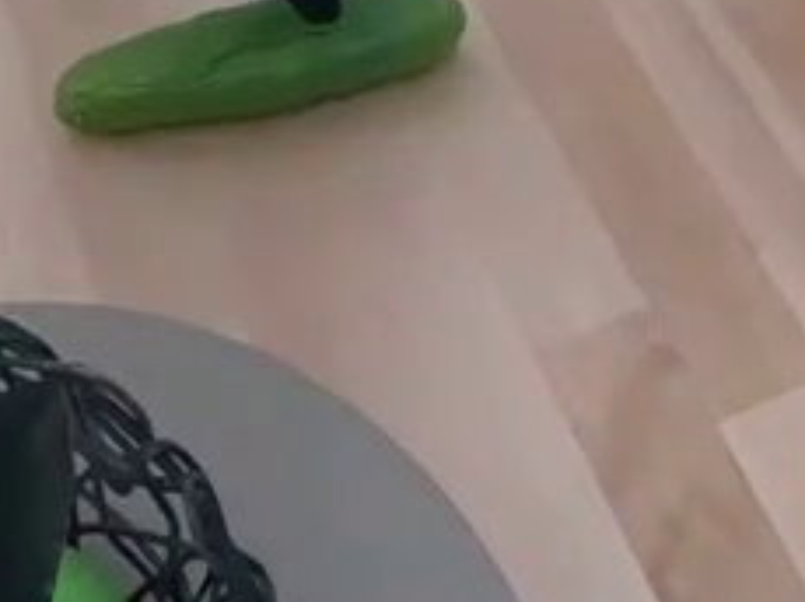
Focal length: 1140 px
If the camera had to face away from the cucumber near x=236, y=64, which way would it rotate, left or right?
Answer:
right
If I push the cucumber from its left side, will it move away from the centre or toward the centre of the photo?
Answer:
toward the centre
